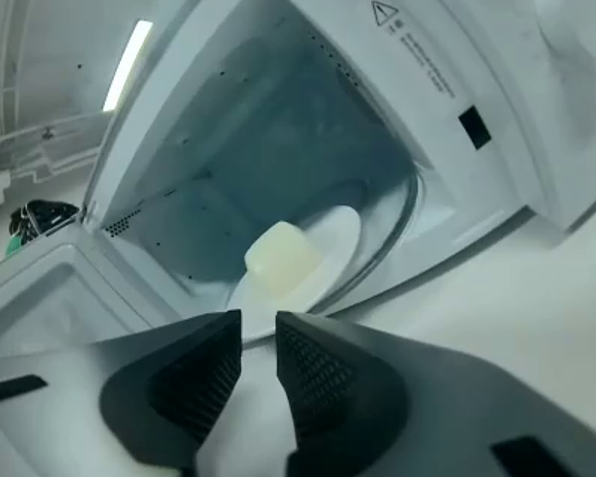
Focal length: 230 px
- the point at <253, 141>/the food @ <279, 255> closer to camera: the food @ <279, 255>
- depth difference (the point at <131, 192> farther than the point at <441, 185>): 2.5 inches
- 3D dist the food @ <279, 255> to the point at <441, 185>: 4.9 inches
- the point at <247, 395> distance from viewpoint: 7.9 inches
